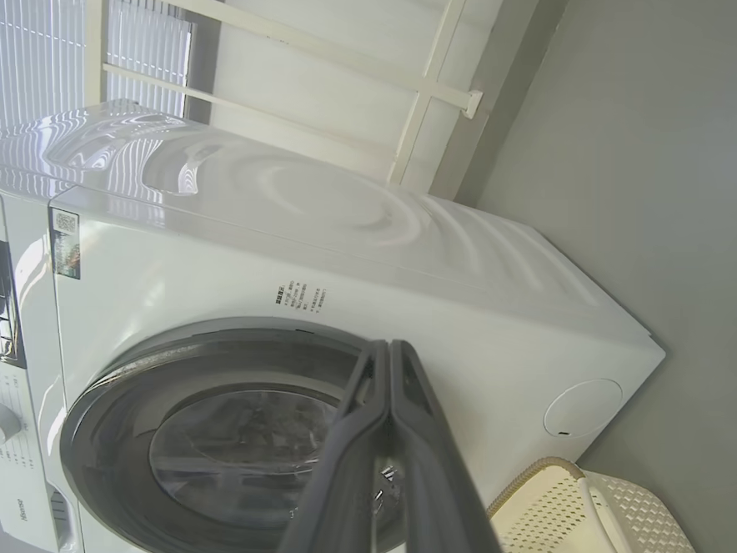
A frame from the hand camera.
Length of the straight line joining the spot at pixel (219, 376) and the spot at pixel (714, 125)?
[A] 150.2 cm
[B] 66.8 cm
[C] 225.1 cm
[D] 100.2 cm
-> [B] 66.8 cm
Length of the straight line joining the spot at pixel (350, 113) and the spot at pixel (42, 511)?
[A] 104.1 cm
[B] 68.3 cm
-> [A] 104.1 cm
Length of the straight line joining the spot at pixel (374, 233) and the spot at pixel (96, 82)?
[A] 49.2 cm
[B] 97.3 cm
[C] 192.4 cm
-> [B] 97.3 cm
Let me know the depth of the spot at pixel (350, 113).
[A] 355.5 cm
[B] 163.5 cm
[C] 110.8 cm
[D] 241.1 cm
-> [C] 110.8 cm
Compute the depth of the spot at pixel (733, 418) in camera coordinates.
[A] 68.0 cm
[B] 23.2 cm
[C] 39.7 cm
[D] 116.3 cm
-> [C] 39.7 cm
